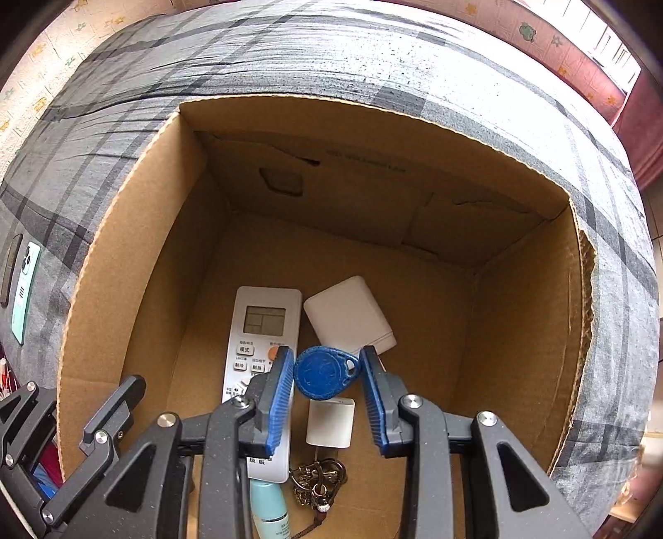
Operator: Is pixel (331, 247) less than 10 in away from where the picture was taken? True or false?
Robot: true
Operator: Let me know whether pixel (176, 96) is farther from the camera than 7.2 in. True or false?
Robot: true
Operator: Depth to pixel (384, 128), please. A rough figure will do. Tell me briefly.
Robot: Roughly 4 in.
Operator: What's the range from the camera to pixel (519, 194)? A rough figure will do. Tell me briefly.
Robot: Maybe 4 in.
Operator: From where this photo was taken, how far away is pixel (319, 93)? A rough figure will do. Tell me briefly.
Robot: It's 9 in away.
